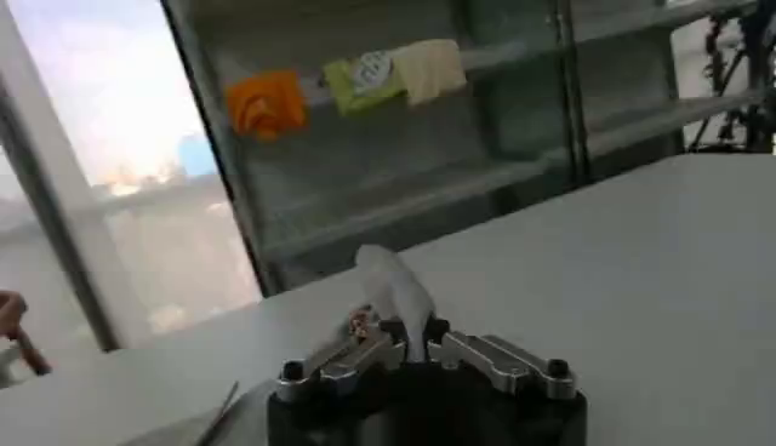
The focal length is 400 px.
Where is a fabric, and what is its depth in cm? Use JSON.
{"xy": [361, 79], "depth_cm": 106.1}
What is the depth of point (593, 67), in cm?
167.6
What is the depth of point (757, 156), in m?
0.623
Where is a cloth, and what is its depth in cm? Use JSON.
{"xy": [427, 61], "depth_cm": 110.6}
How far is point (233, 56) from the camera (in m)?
1.326
